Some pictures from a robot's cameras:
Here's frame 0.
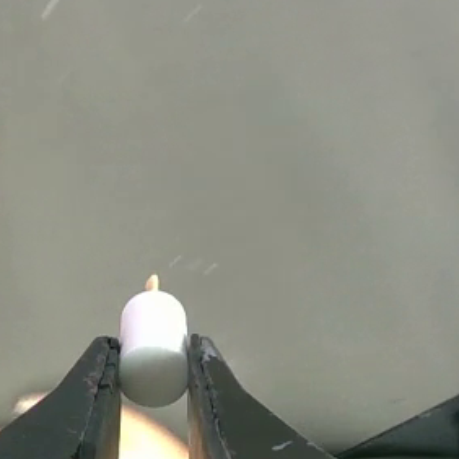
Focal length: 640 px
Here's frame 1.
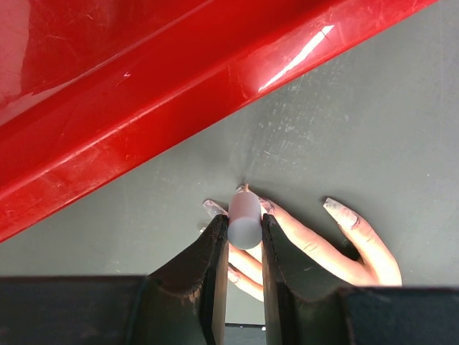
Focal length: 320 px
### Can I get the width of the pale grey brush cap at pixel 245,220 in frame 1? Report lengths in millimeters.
13 millimetres

